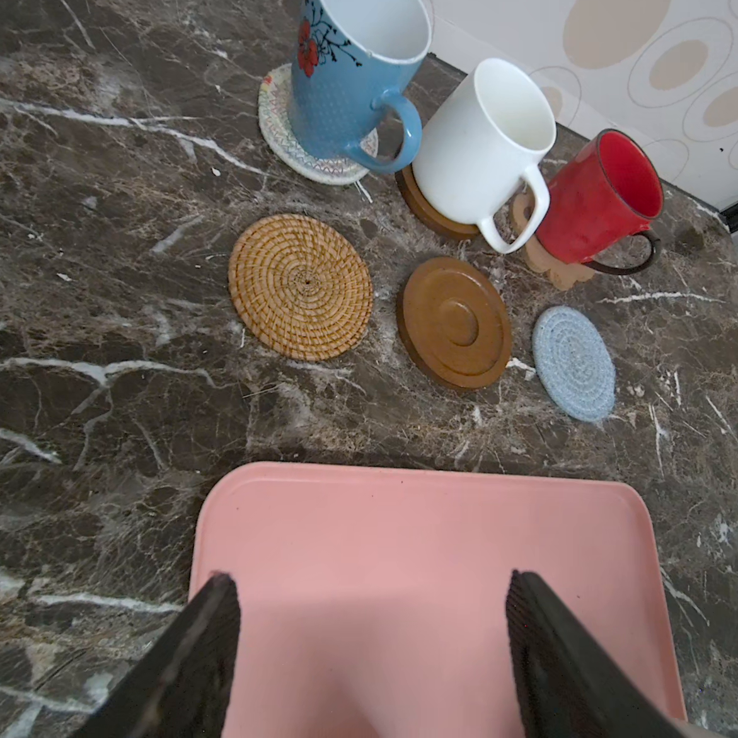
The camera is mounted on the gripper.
1. How much space is there between your fingertips and the brown paw-shaped coaster @ (564, 274)? Report lengths in inches. Round it. Don't use digits.
seventeen inches
2. how far is the rattan coaster @ (299, 274) in front of gripper along the direction its pointing
Report lengths in inches. Round it. Don't use digits.
nine inches
3. how much do i slide the jaws over and up or down so they're lined up on the rattan coaster @ (299, 274)
Report lengths in inches. Round it. Don't use digits.
left two inches, up zero inches
4. Give me the in-plane correction for aiming the gripper at the blue handle. Report lengths in inches. Round it. Don't use digits.
right one inch, up four inches
5. Does the brown disc coaster @ (455, 329) lie on the left-hand or right-hand side of the gripper?
right
6. What is the depth gap between the gripper fingertips and the pink tray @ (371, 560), along the approach direction only? Report lengths in inches. Round it. Don't use digits.
five inches
